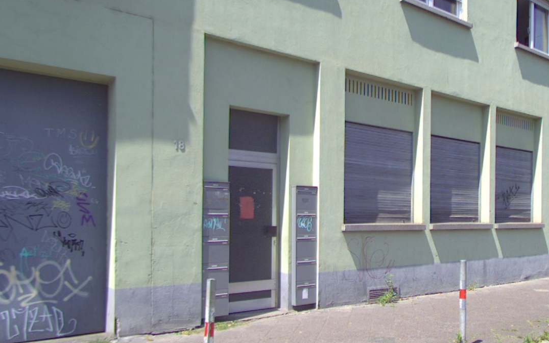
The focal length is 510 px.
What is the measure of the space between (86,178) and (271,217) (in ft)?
8.21

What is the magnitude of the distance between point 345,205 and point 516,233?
15.1ft

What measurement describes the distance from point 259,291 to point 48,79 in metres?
3.62

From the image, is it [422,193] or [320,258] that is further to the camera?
[422,193]

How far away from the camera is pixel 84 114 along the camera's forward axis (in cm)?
603

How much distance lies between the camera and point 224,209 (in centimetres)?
655

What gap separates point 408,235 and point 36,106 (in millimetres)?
5695

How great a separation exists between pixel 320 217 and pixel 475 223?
3.66 m

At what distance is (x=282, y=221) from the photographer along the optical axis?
7399 mm

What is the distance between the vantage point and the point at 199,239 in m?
6.37

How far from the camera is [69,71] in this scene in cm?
590

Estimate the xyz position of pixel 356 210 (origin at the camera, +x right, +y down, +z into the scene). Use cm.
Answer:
(133, 60, 808)

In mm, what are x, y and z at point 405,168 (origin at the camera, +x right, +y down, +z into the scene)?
(2298, -57, 8695)

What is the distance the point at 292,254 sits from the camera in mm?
7231

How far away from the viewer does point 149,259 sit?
6.04 meters

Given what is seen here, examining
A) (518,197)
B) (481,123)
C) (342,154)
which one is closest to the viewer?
(342,154)

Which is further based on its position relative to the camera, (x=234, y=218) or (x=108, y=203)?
(x=234, y=218)

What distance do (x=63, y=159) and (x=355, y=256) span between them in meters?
4.21

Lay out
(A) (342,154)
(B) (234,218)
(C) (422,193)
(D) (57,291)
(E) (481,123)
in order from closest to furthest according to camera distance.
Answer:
(D) (57,291), (B) (234,218), (A) (342,154), (C) (422,193), (E) (481,123)

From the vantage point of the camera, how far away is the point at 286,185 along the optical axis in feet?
24.2

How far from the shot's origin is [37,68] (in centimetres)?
578

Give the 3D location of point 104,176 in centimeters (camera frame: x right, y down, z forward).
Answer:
(-193, 7, 613)
